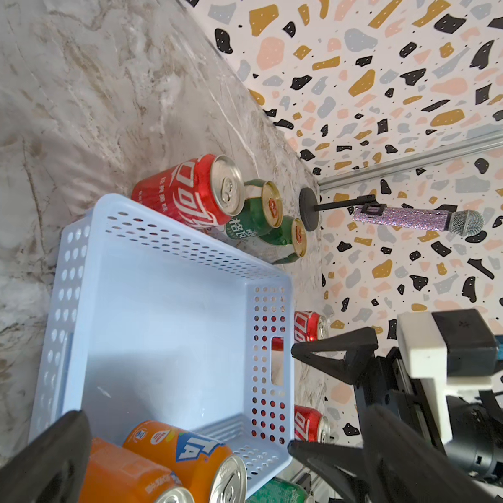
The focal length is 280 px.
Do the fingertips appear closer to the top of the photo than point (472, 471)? yes
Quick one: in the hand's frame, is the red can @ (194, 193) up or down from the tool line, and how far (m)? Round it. 0.03 m up
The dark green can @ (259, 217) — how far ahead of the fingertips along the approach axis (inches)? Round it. about 10 in
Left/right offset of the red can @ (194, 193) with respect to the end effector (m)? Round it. 0.03 m to the left
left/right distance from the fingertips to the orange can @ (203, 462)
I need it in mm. 17 mm to the left
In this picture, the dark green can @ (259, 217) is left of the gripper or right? right
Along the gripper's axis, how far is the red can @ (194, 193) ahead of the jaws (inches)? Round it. about 7 in
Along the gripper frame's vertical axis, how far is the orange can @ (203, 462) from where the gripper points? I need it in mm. 147 mm down
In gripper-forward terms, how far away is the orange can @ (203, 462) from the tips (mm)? about 71 mm
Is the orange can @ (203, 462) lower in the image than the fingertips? yes
